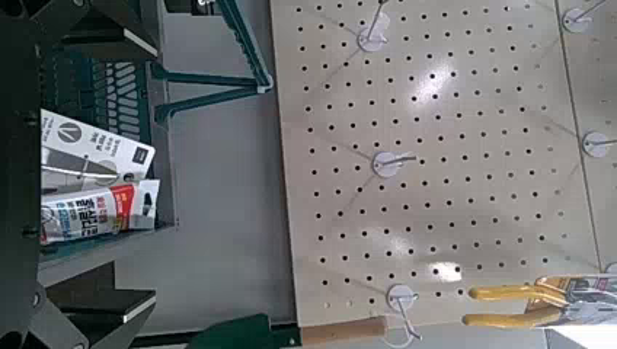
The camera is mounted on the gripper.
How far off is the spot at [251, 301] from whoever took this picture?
43.9 centimeters.

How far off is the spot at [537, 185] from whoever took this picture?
41.5 centimeters.

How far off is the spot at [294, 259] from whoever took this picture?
41.4 centimeters.

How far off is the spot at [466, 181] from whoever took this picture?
41.7 centimeters.

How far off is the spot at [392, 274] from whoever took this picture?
41.0 centimeters.

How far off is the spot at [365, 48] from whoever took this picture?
43.4 centimeters.

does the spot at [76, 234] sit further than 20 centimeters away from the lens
Yes.

